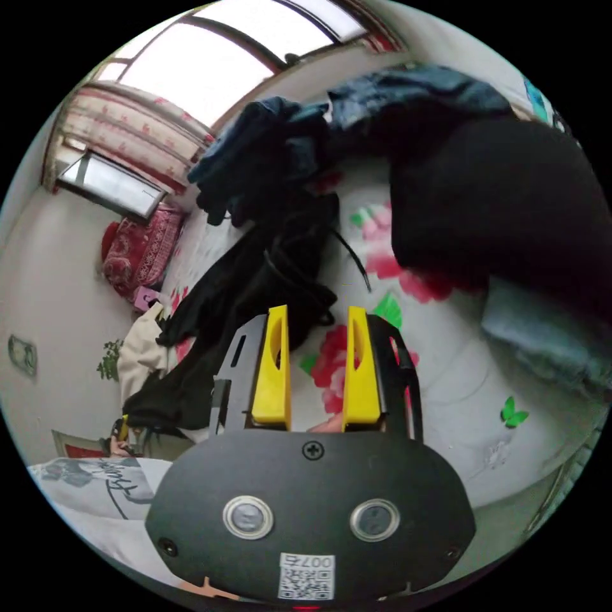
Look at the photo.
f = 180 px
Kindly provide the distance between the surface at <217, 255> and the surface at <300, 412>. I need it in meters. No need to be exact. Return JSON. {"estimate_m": 0.54}
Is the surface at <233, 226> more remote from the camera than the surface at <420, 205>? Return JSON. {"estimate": true}
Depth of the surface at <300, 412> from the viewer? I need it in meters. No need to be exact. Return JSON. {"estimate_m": 0.21}
